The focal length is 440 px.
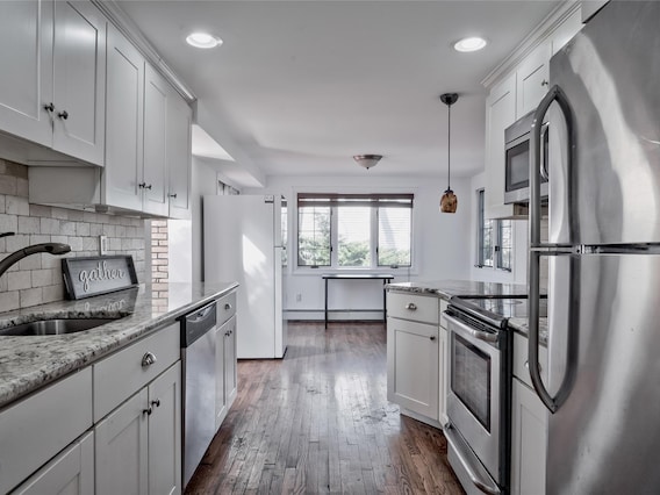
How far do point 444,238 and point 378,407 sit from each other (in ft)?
13.8

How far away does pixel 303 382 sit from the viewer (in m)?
3.71

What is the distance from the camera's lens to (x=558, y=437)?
1.09 m

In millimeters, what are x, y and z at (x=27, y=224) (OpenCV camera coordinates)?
(-1291, -97, 1852)

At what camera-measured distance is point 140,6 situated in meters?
1.95

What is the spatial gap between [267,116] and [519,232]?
9.93 feet

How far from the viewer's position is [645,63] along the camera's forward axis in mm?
810

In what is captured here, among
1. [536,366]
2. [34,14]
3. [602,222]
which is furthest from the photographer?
[34,14]

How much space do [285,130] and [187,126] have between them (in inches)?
45.7

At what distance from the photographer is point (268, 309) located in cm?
443

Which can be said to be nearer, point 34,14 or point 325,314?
point 34,14

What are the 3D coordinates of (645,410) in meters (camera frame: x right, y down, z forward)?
(0.58, 0.30, 0.81)

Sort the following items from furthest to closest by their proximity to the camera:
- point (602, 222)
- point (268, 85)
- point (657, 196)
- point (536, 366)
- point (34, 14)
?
point (268, 85) > point (34, 14) > point (536, 366) > point (602, 222) > point (657, 196)

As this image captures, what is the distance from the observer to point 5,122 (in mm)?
1272

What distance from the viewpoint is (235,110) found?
3.46 meters

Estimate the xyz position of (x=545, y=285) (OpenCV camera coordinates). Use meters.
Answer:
(1.41, 0.25, 2.88)

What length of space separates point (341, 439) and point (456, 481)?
71 cm

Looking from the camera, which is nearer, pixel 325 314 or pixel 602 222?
pixel 602 222

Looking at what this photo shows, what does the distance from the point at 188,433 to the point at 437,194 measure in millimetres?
5639

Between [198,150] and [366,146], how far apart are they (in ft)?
5.80

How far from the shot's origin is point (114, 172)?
1997 mm

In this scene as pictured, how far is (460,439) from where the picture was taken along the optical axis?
2.11 m
